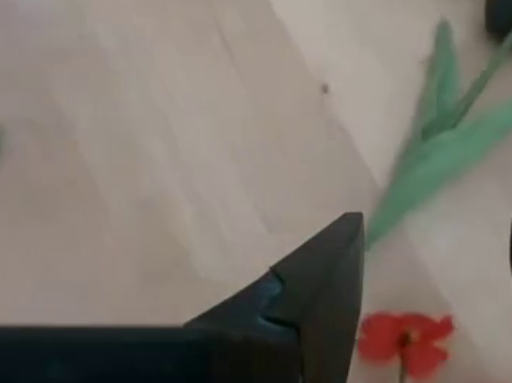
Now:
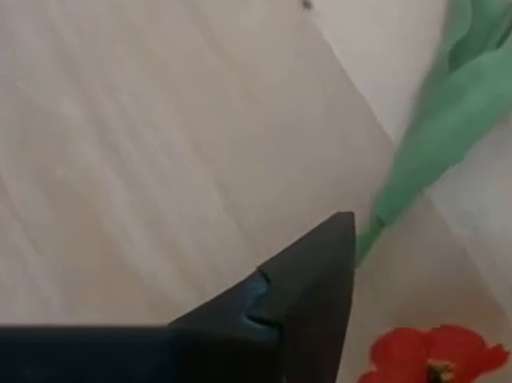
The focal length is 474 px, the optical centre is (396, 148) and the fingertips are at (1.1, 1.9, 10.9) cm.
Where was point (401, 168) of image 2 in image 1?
[386, 205]
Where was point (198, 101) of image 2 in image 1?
[245, 148]
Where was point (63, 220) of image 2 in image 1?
[142, 223]
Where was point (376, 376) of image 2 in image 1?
[365, 341]
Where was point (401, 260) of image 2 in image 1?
[383, 267]
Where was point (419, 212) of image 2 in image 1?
[395, 237]
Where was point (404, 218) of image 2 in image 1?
[386, 239]
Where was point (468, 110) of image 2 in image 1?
[434, 169]
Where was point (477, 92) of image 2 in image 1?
[440, 158]
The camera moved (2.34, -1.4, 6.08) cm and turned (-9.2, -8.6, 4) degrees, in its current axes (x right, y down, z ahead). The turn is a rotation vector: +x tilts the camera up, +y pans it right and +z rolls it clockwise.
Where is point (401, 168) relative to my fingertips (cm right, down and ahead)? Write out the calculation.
Match in image 1: (386, 205)
Lens distortion: small
Corrected for the turn = (386, 205) rotated by (9.2, 8.6, -4) degrees = (459, 127)
Parallax in x = 459 − 401 = 58 px
Pixels from centre = 459 − 396 = 63 px
Depth = (focal length × move right − pixels from centre × move ahead) / parallax = (474 × 2.34 − 63 × 6.08) / 58 = (1109.16 − 383.04) / 58 = 726.12 / 58 = 12.5 cm
Right of the camera = (x − centre x) × depth / focal length = (401 − 396) × 12.5 / 474 = 0.1 cm
Down from the camera = (y − centre y) × depth / focal length = (168 − 148) × 12.5 / 474 = 0.5 cm
From the fingertips = (right, down, depth) − fingertips = (0.1, 0.5, 12.5) − (1.1, 1.9, 10.9) = (-1.0, -1.4, 1.6) cm
Between the fingers? no
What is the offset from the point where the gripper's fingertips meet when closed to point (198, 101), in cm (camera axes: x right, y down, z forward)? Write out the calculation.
Match in image 1: (245, 148)
Lens distortion: small
Corrected for the turn = (245, 148) rotated by (9.2, 8.6, -4) degrees = (317, 80)
Parallax in x = 317 − 198 = 119 px
Pixels from centre = 317 − 396 = -79 px
Depth = (focal length × move right − pixels from centre × move ahead) / parallax = (474 × 2.34 − (-79) × 6.08) / 119 = (1109.16 − (-480.32)) / 119 = 1589.48 / 119 = 13.4 cm
Right of the camera = (x − centre x) × depth / focal length = (198 − 396) × 13.4 / 474 = -5.6 cm
Down from the camera = (y − centre y) × depth / focal length = (101 − 148) × 13.4 / 474 = -1.3 cm
From the fingertips = (right, down, depth) − fingertips = (-5.6, -1.3, 13.4) − (1.1, 1.9, 10.9) = (-6.7, -3.2, 2.5) cm
Between the fingers? no
